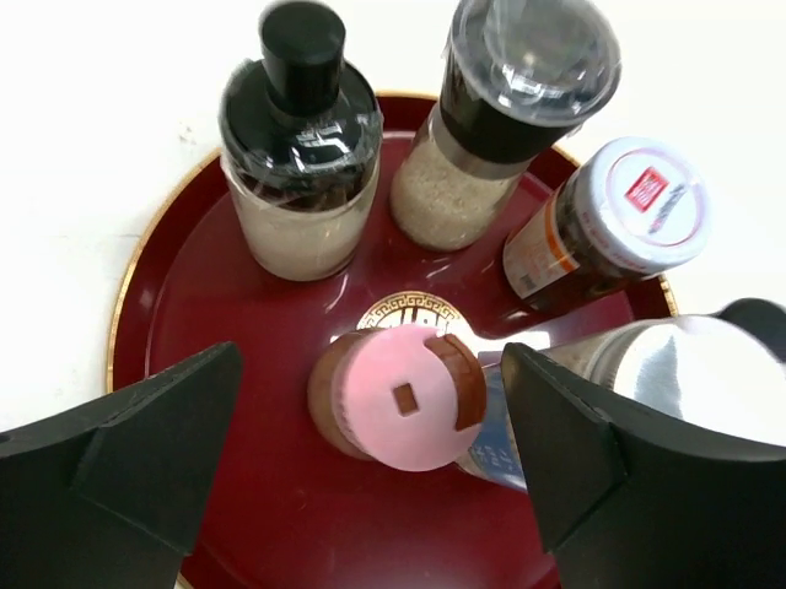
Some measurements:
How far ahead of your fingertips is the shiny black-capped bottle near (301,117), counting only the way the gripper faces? That'd be 6.4 centimeters.
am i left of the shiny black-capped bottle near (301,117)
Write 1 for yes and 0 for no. 0
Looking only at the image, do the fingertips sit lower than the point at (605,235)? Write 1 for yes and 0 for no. 1.
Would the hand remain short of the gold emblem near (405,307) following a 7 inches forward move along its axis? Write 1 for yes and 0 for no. 0
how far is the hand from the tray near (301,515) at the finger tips 13.0 centimeters in a straight line.
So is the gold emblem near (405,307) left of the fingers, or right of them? Should be right.
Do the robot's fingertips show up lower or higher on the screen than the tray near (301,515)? In the camera image, the robot's fingertips appear higher than the tray near (301,515).
